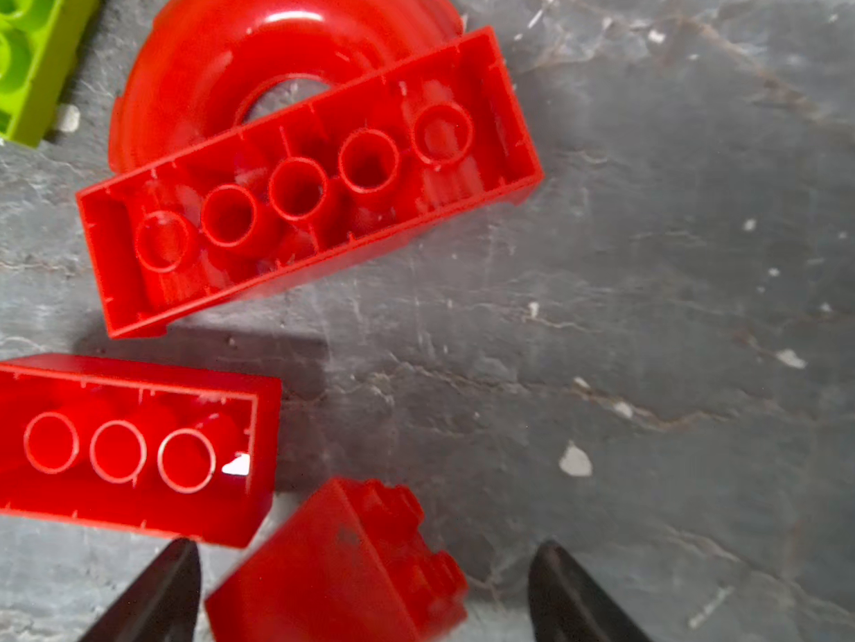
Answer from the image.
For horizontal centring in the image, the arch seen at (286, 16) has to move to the right.
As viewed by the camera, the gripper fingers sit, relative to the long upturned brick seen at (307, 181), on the right.
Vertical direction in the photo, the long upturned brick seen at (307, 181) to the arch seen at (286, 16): up.
